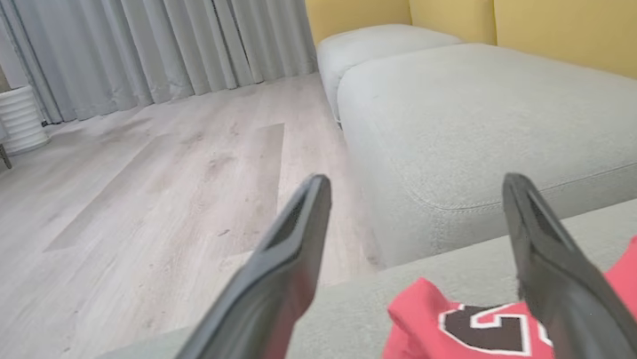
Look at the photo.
Between the point at <3, 17> and the point at <156, 145>, the one closer to the camera is the point at <156, 145>.
The camera is separated from the point at <44, 166> by 2.5m.
In this image, the depth of the point at <213, 38> is roughly 3.5m.
